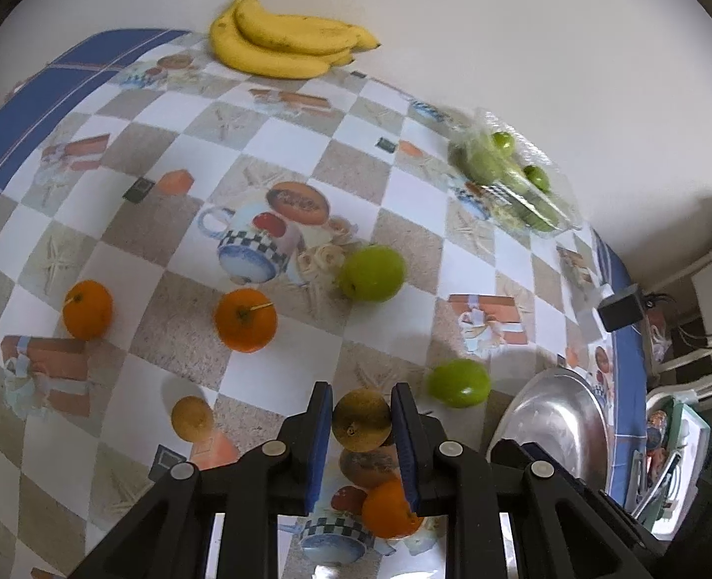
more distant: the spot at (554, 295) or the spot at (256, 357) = spot at (554, 295)
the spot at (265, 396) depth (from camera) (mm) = 173
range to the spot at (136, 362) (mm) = 149
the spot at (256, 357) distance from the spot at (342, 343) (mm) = 59
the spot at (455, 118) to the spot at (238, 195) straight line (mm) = 362
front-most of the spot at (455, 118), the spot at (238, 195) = spot at (238, 195)
